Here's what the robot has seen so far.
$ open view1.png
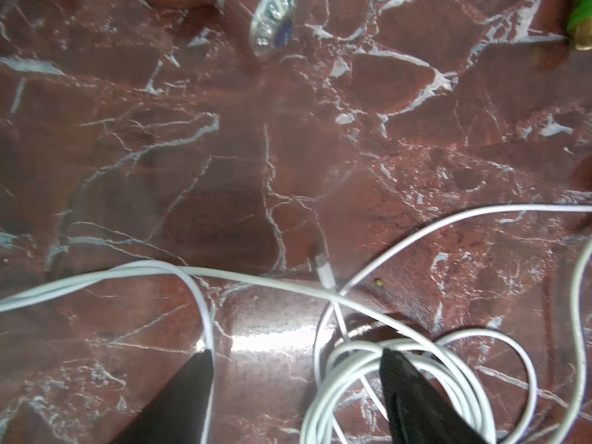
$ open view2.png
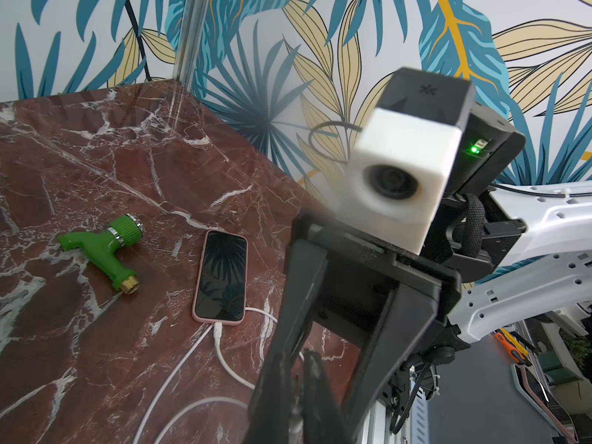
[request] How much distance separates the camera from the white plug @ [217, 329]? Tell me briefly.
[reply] The camera is 34.2cm from the white plug @ [217, 329].
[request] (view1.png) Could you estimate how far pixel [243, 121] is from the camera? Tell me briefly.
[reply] That's 16.5cm.
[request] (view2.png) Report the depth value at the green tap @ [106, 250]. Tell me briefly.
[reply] 31.7cm.
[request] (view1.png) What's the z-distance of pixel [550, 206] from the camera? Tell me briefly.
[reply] It's roughly 18.3cm from the lens.
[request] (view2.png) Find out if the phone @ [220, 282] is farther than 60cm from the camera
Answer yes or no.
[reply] no
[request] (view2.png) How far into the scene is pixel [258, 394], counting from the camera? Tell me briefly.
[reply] Roughly 9.8cm.
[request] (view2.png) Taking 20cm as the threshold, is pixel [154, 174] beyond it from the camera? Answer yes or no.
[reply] yes
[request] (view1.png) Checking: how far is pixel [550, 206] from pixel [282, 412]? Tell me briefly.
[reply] About 24.1cm apart.
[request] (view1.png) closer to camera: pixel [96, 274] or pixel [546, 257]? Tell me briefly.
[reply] Pixel [96, 274] is closer.
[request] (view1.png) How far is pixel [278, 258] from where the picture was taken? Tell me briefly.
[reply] Depth: 17.1cm.
